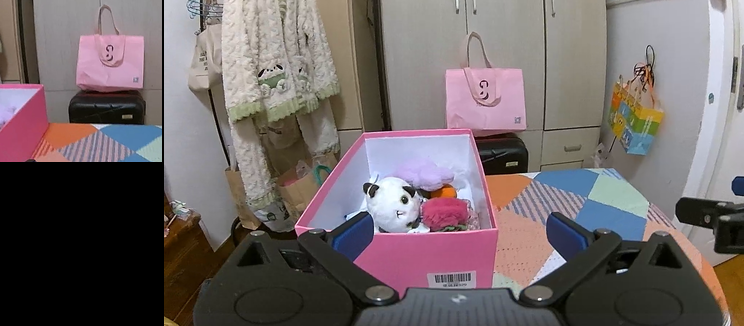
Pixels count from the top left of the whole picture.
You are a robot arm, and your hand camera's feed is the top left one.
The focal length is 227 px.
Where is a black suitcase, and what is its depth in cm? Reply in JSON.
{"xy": [106, 108], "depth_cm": 102.6}
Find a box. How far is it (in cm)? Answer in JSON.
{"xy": [8, 139], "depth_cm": 33.8}
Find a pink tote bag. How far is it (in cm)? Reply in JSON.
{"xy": [110, 63], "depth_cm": 105.0}
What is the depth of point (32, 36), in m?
1.277
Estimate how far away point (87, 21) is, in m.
1.085
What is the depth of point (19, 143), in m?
0.383
